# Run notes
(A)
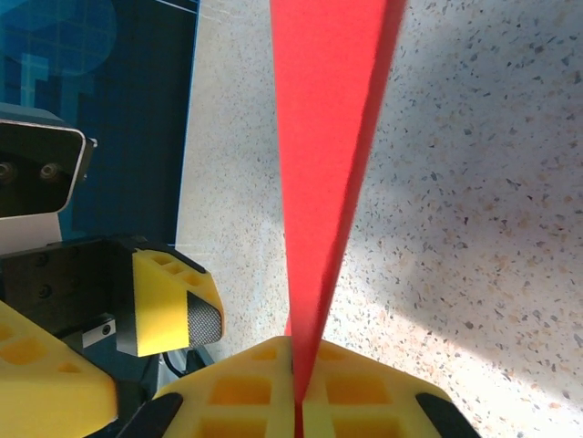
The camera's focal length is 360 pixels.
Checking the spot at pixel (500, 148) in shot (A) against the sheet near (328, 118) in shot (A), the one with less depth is the sheet near (328, 118) in shot (A).
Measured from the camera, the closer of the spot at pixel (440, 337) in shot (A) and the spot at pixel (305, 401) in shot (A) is the spot at pixel (305, 401) in shot (A).
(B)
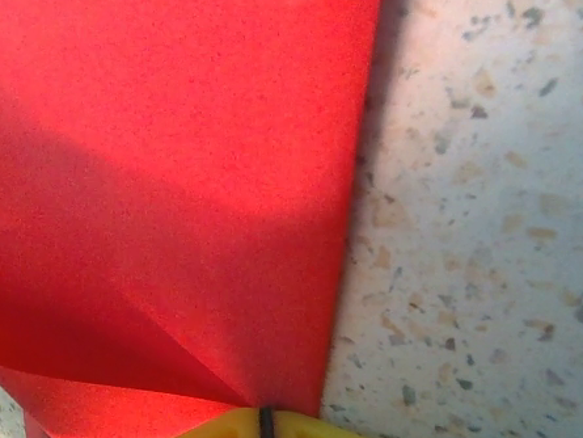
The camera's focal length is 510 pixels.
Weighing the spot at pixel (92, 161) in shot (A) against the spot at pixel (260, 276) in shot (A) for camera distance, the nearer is the spot at pixel (260, 276) in shot (A).
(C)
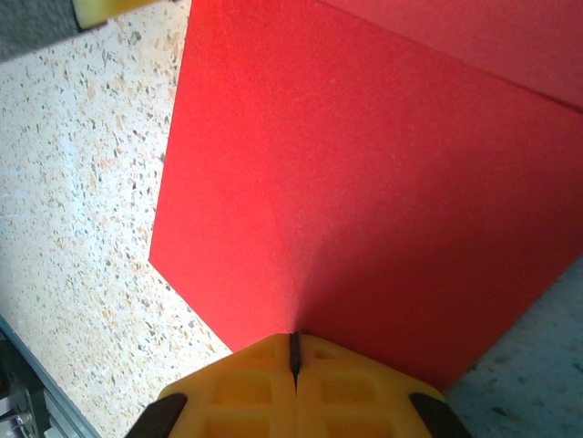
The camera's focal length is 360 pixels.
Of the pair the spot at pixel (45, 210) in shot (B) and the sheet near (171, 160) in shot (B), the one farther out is the spot at pixel (45, 210) in shot (B).
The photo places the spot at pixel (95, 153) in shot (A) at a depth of 59.3 cm.
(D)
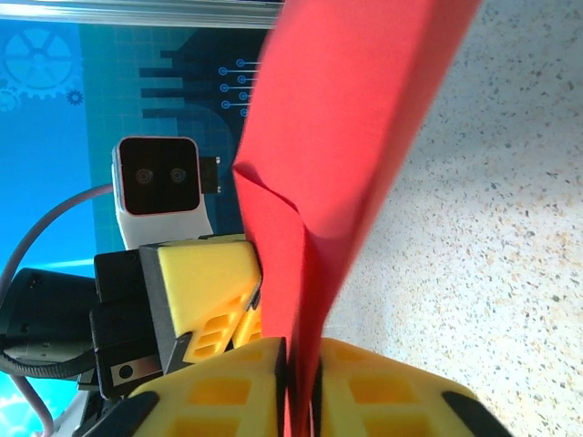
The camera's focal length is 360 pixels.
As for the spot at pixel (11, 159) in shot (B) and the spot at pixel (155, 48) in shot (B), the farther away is the spot at pixel (11, 159) in shot (B).
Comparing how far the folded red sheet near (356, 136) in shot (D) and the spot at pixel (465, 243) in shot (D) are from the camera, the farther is the spot at pixel (465, 243) in shot (D).
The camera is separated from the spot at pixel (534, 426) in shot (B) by 6.4 cm.
